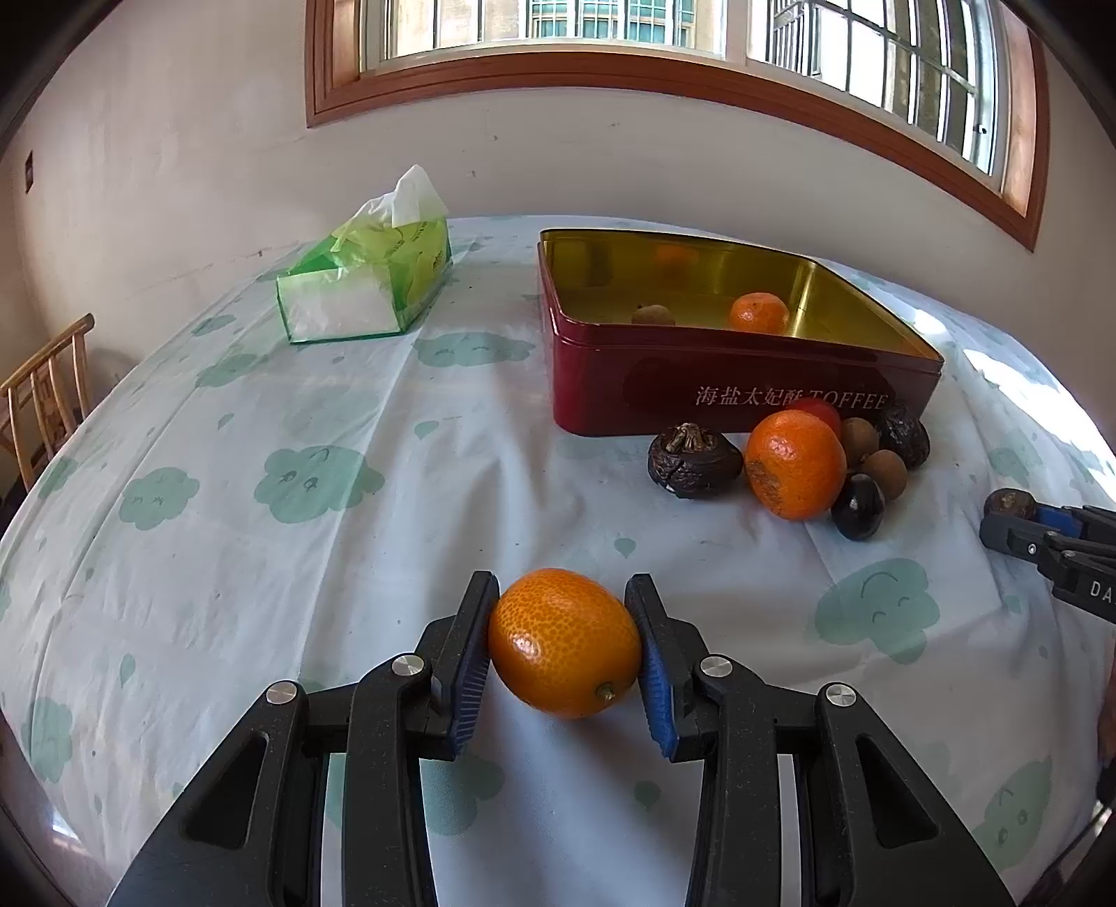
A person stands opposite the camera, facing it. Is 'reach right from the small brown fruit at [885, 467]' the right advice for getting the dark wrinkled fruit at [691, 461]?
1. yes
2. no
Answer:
1.
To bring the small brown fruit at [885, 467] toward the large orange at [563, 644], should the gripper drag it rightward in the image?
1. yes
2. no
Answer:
2.
